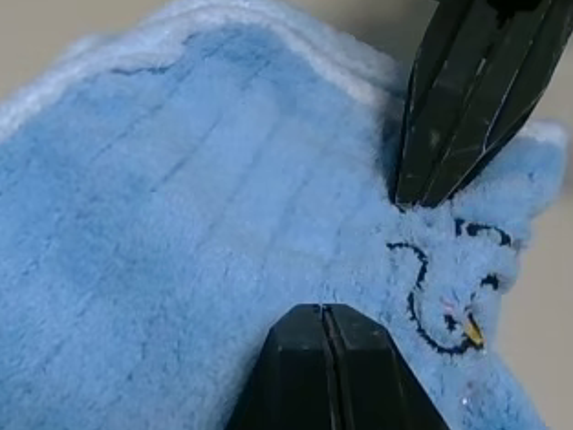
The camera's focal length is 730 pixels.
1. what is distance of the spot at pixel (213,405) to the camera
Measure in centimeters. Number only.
11.1
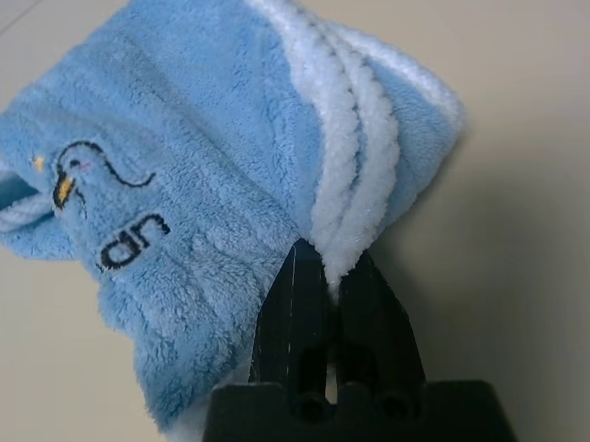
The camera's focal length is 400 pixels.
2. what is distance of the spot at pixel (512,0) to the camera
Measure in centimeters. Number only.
14.1
